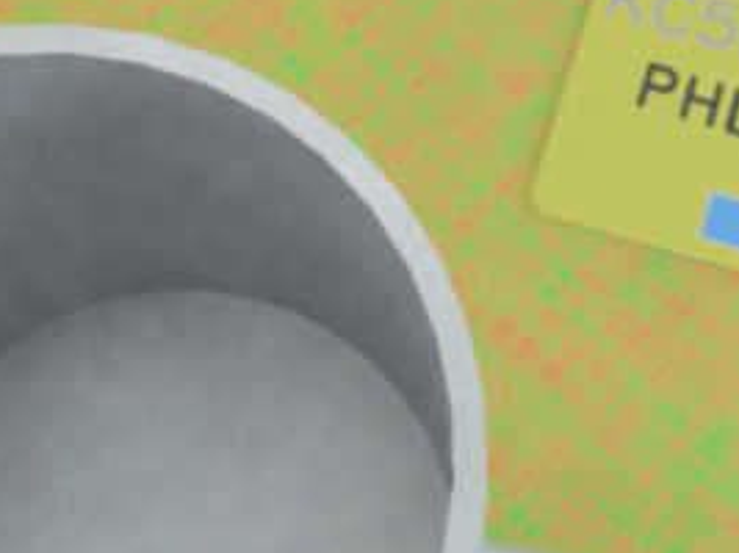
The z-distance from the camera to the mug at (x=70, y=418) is 0.238 m.
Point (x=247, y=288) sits 0.237 m from the camera.
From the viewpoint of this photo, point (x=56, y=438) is 0.237 m away.
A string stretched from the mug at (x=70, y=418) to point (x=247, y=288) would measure 0.031 m.
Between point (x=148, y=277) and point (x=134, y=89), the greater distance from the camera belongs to point (x=148, y=277).
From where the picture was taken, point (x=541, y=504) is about 0.234 m away.
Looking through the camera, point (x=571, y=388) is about 0.239 m away.
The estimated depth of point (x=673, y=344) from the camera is 0.240 m.
